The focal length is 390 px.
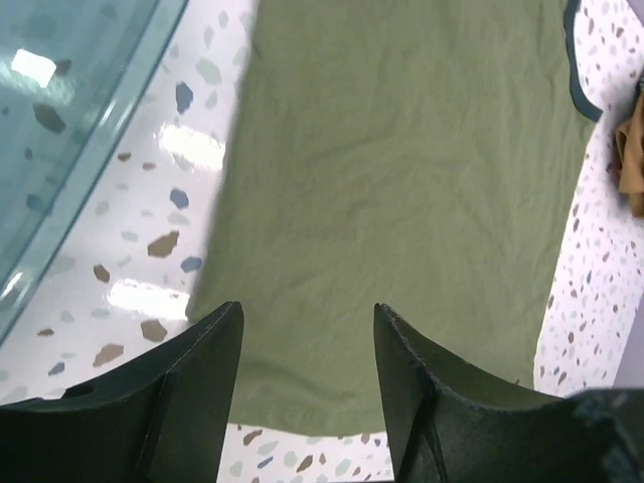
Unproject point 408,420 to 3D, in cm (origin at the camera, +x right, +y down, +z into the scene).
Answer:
(1.8, 4.0, 8.9)

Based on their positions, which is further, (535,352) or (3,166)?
(535,352)

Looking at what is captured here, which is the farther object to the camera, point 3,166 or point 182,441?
point 3,166

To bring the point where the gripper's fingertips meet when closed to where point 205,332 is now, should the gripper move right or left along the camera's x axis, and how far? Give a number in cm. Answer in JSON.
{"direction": "left", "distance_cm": 2.5}

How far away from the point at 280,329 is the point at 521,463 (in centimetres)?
31.9

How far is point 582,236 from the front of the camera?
58.6 cm

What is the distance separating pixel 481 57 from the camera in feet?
1.388

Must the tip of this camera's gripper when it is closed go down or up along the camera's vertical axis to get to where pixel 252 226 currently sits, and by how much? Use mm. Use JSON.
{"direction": "up", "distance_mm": 39}

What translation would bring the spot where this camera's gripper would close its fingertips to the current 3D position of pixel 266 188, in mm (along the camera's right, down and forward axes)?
(-44, -71, 178)

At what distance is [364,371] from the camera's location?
41.1cm

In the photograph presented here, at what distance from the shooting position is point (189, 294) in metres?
0.308

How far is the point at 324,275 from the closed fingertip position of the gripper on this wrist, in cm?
21.9

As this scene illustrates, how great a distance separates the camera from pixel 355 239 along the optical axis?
1.243ft

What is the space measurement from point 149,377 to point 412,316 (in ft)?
1.252

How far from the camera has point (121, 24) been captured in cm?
25.7

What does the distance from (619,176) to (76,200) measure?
2.389 ft

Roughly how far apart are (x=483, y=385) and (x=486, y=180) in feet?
1.404

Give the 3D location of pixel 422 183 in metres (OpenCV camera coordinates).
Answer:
(0.098, -0.064, 0.410)

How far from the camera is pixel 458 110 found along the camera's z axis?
0.419 metres

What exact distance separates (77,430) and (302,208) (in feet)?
0.991

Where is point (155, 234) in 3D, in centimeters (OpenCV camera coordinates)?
(-12.8, -0.7, 28.9)

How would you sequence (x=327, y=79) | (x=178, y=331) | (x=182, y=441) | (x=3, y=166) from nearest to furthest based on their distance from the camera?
(x=182, y=441) → (x=3, y=166) → (x=178, y=331) → (x=327, y=79)

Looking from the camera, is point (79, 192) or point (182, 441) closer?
point (182, 441)

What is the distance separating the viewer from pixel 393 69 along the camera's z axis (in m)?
0.370

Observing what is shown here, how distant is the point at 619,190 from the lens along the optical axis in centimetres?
58.6

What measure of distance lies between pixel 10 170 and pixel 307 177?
8.13 inches

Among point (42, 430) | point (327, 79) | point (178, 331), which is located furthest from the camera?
point (327, 79)
